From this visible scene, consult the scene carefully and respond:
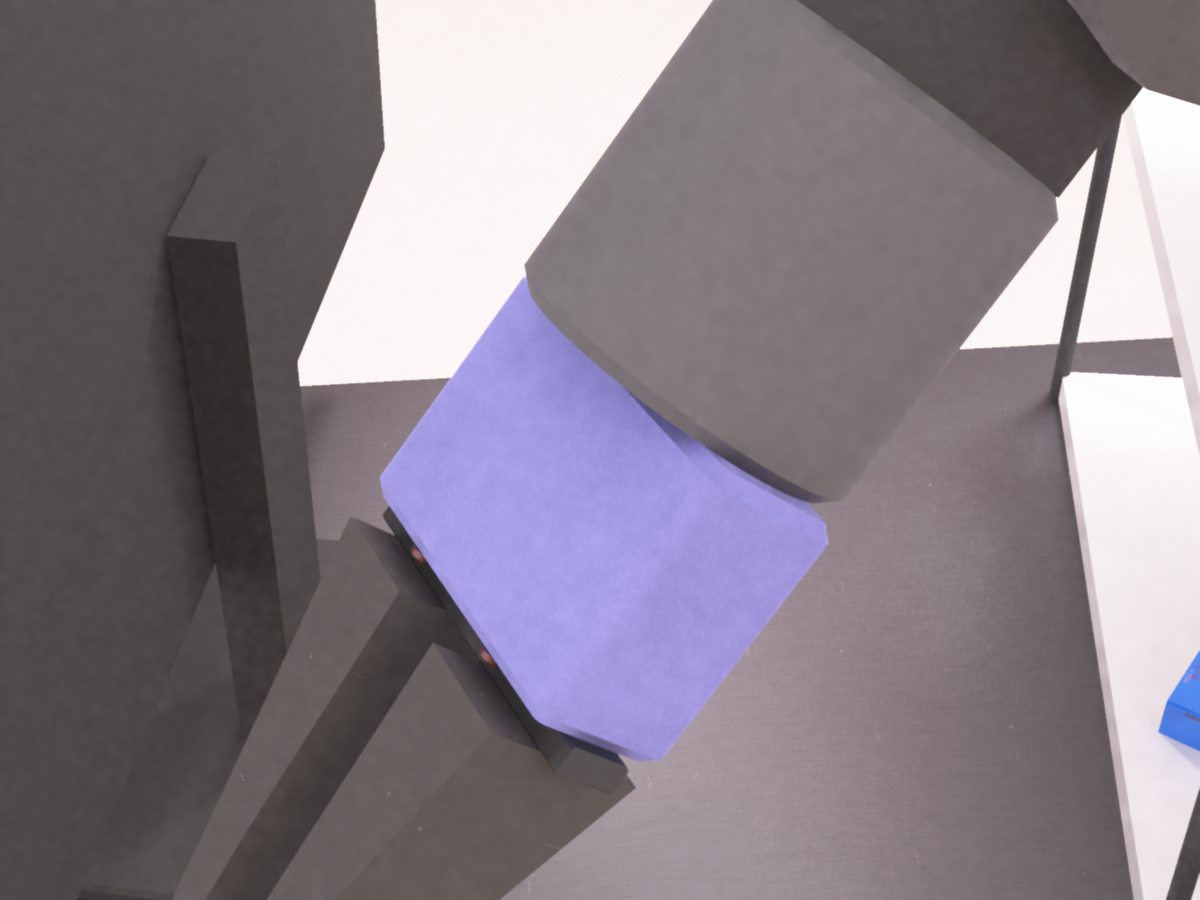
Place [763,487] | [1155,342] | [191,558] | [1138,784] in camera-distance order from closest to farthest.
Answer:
1. [763,487]
2. [191,558]
3. [1138,784]
4. [1155,342]

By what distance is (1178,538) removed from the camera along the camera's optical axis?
3.322 feet

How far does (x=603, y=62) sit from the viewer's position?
8.501 ft

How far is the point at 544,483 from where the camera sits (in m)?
0.374

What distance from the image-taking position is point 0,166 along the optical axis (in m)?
0.587

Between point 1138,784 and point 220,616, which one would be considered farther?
point 220,616

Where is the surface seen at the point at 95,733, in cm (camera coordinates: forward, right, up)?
(71.8, -17.3, -9.7)

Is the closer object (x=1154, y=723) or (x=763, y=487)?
(x=763, y=487)

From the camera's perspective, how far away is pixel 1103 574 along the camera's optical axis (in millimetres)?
993

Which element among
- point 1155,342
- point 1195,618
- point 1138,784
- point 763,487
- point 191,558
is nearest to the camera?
point 763,487

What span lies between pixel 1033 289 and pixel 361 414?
4.232ft

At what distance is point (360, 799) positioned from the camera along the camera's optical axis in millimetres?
379

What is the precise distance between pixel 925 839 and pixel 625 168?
0.588 metres

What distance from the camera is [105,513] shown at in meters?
0.705

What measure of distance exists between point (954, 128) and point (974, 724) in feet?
2.088

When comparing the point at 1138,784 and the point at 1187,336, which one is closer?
the point at 1187,336

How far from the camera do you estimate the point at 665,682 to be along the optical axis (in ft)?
1.185

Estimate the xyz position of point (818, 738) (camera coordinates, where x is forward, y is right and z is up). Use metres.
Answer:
(0.932, 0.097, -0.129)

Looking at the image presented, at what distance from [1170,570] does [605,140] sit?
154.1 cm

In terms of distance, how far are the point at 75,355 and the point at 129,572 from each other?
0.105m

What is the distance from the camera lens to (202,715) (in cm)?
92.5

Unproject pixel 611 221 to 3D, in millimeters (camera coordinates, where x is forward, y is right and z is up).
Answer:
(355, 2, 39)

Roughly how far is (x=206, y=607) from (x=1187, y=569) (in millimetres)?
464
